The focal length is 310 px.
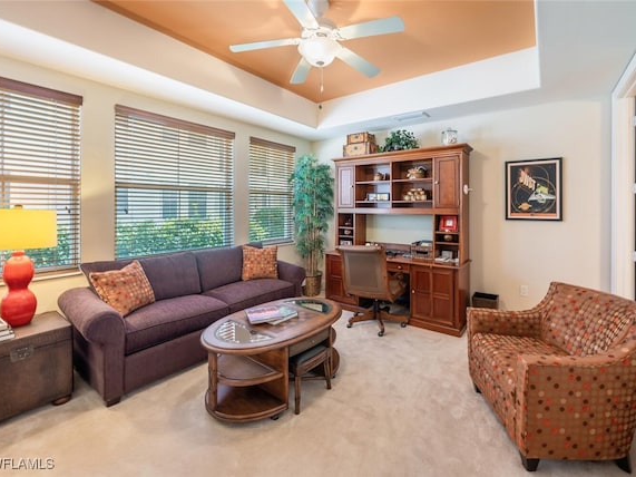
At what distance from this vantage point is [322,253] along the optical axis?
5.24 m

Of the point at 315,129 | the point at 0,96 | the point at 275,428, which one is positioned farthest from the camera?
the point at 315,129

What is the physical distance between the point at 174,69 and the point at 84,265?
1.94 metres

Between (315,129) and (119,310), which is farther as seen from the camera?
(315,129)

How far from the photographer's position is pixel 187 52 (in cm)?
306

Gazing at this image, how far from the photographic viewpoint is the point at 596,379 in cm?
147

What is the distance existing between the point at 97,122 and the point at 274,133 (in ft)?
7.45

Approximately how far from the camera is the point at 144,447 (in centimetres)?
185

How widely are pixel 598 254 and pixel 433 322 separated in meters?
1.84

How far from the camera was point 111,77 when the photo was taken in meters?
2.94

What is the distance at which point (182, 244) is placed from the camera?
3.79 meters

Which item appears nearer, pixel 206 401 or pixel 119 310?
pixel 206 401

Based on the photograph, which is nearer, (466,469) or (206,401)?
(466,469)

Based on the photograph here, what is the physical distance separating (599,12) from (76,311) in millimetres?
3904

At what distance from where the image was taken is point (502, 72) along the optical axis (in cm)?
309

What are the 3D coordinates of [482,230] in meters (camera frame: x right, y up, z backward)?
(2.08, 0.11, -3.81)

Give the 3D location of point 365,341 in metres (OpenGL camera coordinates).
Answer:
(0.51, -1.08, -3.24)

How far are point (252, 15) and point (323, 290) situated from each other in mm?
3848

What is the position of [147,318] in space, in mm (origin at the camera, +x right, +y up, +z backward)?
(-1355, -637, -2563)

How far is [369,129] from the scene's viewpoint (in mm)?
4591

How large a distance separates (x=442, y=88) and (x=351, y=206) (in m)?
1.84

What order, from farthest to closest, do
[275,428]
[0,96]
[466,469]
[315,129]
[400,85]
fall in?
[315,129], [400,85], [0,96], [275,428], [466,469]

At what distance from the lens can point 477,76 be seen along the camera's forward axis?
10.7 ft
